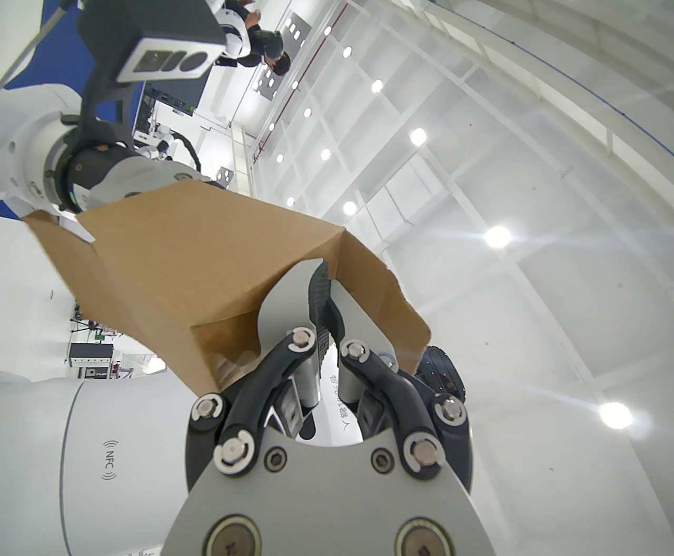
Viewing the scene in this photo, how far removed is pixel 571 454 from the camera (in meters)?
3.781

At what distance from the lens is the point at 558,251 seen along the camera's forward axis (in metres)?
4.903

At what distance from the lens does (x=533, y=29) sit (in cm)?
441.8

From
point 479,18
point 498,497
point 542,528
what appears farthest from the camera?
point 479,18

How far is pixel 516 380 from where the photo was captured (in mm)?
4768

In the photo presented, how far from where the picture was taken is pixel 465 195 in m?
6.192

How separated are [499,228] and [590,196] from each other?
1.724 meters

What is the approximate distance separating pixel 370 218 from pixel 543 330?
4.863 meters

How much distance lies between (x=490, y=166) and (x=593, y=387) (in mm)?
5022

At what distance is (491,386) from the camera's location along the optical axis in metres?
5.104

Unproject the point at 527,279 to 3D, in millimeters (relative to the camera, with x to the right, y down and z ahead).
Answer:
(4229, -111, 5180)

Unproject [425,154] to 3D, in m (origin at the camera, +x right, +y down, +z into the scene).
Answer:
(2.538, -3.430, 6.482)

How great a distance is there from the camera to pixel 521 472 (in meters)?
4.291

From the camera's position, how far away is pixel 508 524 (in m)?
4.209

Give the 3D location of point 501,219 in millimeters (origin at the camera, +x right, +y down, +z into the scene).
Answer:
(4063, -1547, 5783)

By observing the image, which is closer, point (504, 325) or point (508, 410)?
point (508, 410)

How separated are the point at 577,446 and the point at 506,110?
6910mm

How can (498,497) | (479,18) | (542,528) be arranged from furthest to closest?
(479,18) > (498,497) > (542,528)

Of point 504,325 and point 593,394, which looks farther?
point 504,325

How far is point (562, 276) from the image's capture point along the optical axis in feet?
15.526

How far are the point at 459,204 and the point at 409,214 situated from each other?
1.215 m

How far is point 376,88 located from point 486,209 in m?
4.546

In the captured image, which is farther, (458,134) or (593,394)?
(458,134)
